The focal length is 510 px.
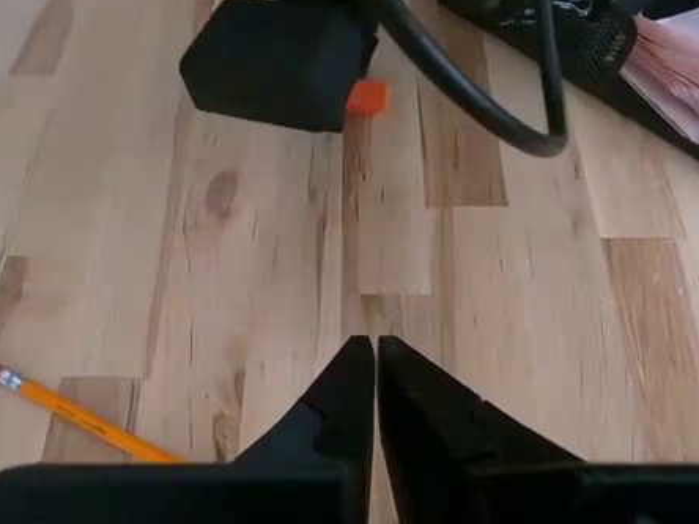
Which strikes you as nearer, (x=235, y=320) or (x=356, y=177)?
(x=235, y=320)

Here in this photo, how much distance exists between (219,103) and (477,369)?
0.158m

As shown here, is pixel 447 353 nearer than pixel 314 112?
No

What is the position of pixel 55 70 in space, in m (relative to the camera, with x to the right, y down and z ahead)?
(-0.182, -0.119, 0.310)

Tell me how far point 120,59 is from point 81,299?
0.161m

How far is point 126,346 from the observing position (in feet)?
0.779

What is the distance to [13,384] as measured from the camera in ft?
0.749

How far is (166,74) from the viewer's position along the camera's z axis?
308 millimetres

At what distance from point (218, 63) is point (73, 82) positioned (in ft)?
0.655

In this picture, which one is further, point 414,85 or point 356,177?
point 414,85

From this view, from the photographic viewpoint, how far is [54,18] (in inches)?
12.98

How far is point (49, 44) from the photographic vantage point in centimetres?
31.9

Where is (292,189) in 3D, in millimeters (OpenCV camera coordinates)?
(-31, -39, 274)

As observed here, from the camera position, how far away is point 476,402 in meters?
0.075

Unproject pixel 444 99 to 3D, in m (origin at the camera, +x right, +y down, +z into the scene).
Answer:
(0.055, -0.094, 0.300)

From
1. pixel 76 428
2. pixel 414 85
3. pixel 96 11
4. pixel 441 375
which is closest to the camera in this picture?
pixel 441 375

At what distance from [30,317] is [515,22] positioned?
0.318 metres

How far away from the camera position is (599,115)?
11.63 inches

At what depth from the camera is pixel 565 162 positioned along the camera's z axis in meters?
0.281

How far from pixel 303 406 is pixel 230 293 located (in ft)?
0.606

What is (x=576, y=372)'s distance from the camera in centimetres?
23.4

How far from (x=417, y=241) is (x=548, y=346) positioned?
3.12 inches

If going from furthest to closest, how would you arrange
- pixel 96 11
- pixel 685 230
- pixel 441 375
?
pixel 96 11
pixel 685 230
pixel 441 375
